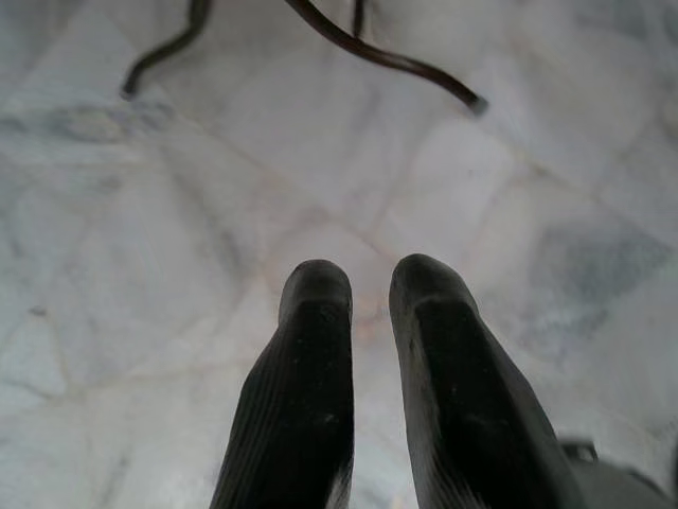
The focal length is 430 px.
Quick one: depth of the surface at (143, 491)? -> 64.8 cm
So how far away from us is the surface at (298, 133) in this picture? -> 75.0 cm
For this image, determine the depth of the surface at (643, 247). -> 61.5 cm
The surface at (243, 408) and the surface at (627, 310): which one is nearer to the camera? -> the surface at (243, 408)
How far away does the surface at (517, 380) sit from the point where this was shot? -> 6.3 cm
